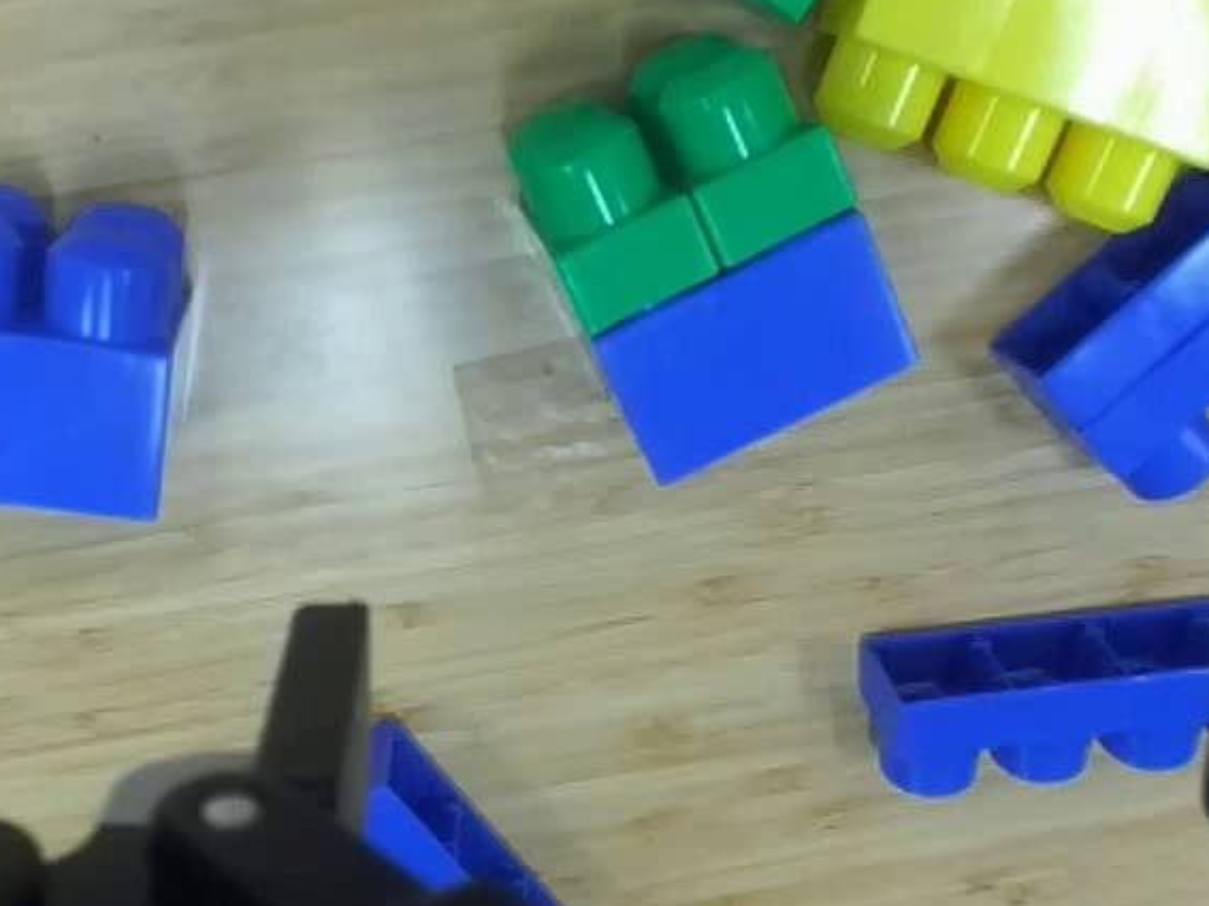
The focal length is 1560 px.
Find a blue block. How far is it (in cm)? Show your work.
Pixel: (1020, 689)
Edge pixels: (1102, 610), (1118, 759)
Apparent size = √((1118 - 1102)² + (759 - 610)²) = 150 px
Real size ≈ 4.2 cm
Distance = focal length × real size / apparent size = 1560 × 4.2 / 150 = 43.7 cm
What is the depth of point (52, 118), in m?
0.364
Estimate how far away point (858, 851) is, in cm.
46.6
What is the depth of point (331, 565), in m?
0.413
